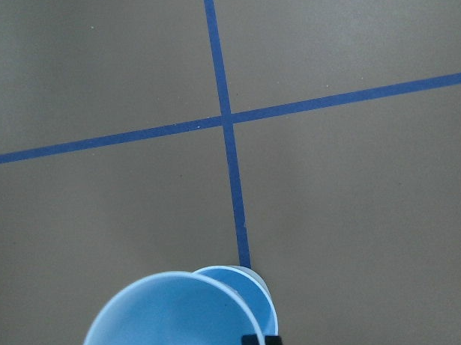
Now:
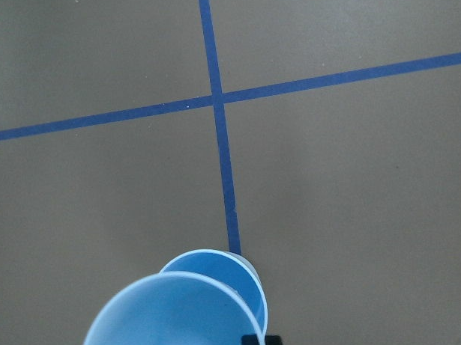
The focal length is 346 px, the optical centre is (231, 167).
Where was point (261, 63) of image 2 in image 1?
[268, 84]
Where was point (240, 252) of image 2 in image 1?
[250, 266]
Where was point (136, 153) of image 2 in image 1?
[150, 171]
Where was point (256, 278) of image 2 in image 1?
[266, 291]
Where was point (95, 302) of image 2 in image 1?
hidden
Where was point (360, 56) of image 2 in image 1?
[362, 77]
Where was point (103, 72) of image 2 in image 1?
[118, 95]
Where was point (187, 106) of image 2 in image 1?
[198, 126]
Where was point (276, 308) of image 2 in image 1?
[286, 320]
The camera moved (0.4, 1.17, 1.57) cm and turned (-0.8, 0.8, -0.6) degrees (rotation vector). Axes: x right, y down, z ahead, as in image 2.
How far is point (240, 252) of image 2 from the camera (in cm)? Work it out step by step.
Same point in image 1: (250, 266)
Lens distortion: small
Without the rotation = (250, 266) rotated by (0.8, -0.8, 0.6) degrees = (244, 261)
Shift in y = 261 − 252 = 9 px, too small to triangulate
Depth by eye ≈ 29.8 cm
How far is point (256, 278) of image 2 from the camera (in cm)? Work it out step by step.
Same point in image 1: (266, 291)
Lens distortion: small
Without the rotation = (266, 291) rotated by (0.8, -0.8, 0.6) degrees = (260, 286)
Shift in y = 286 − 278 = 8 px, too small to triangulate
Depth by eye ≈ 28.4 cm
